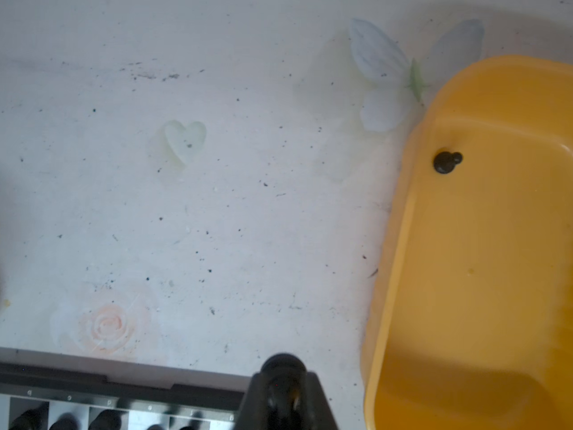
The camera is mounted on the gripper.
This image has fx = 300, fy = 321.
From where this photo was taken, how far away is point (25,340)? 9.7 inches
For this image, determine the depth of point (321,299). 9.5 inches
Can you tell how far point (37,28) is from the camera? 9.6 inches
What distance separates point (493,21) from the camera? 9.3 inches
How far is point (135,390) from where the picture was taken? 9.1 inches
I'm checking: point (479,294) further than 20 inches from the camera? nope
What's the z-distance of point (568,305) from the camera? 8.9 inches
